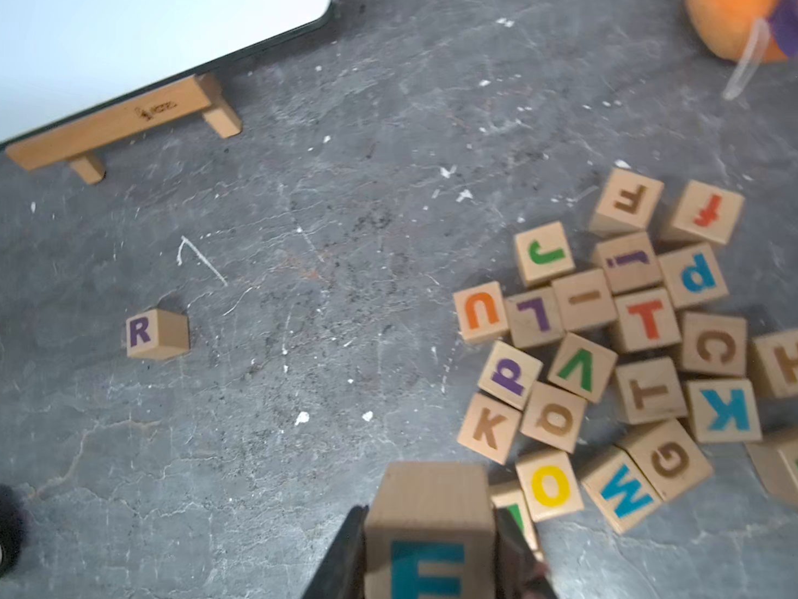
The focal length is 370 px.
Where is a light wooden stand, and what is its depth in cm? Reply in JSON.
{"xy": [191, 95], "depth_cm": 27.9}
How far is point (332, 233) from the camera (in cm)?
29.4
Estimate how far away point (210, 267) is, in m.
0.313
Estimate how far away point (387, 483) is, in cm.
9.0
